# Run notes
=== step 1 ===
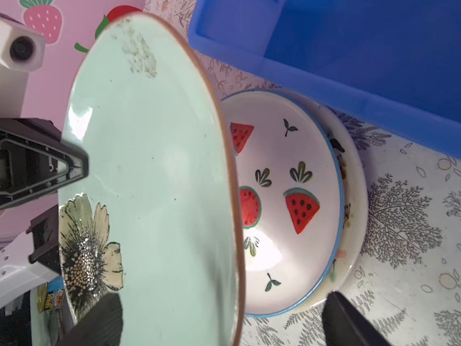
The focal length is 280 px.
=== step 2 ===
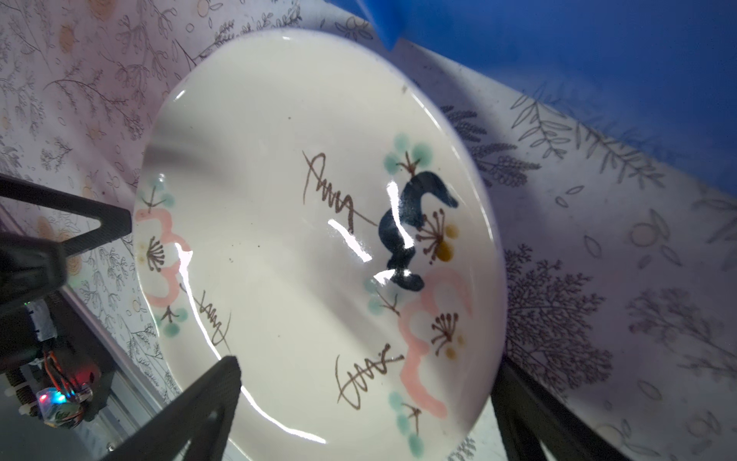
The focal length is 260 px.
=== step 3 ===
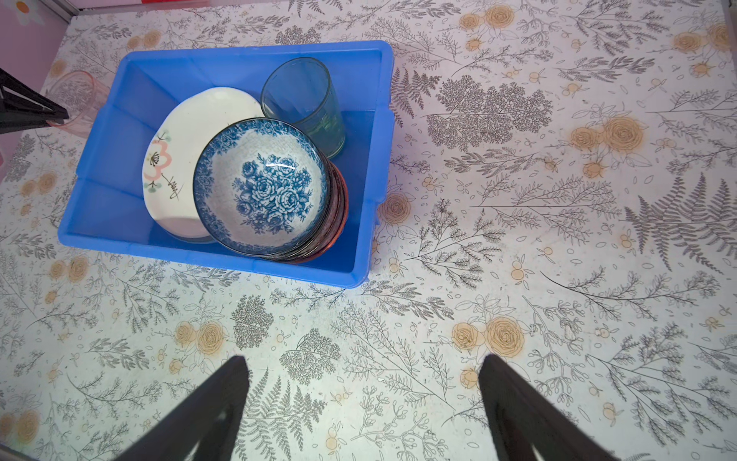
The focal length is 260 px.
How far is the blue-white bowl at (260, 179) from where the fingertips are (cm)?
Around 22.9 cm.
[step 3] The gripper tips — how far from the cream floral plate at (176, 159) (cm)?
Around 40.9 cm.
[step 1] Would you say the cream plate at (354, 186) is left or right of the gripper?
Right.
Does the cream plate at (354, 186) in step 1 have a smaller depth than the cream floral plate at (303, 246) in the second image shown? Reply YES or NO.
NO.
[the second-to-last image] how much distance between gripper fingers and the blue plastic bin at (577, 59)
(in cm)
Around 12.3 cm.
